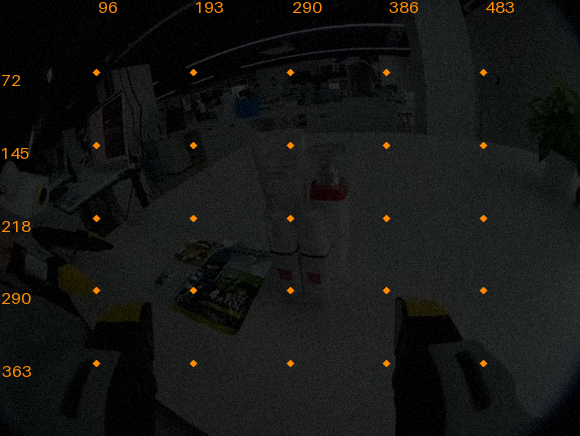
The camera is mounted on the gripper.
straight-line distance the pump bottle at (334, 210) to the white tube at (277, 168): 7.2cm.
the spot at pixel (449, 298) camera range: 20.9cm.
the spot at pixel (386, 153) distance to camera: 68.3cm.
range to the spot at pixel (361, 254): 30.9cm.
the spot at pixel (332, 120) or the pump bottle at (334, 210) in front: The pump bottle at (334, 210).
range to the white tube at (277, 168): 22.6cm.
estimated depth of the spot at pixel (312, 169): 21.9cm.
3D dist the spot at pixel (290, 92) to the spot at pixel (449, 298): 533.0cm.
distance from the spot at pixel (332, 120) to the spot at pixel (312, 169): 114.5cm.
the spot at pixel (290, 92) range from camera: 459.8cm.
